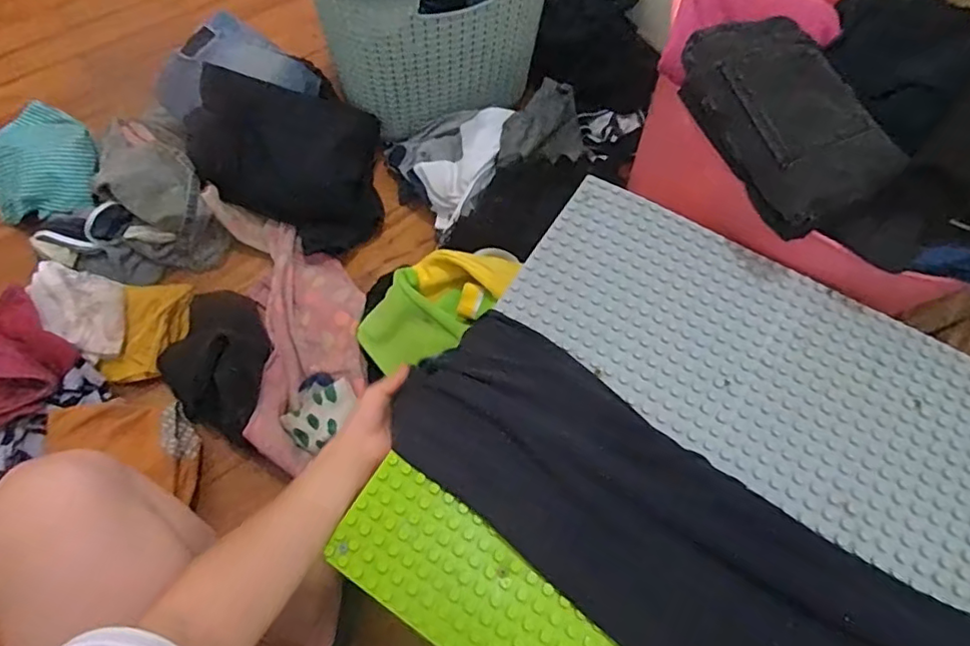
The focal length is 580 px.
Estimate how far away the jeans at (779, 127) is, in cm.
57.8
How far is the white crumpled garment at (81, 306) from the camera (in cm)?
86.6
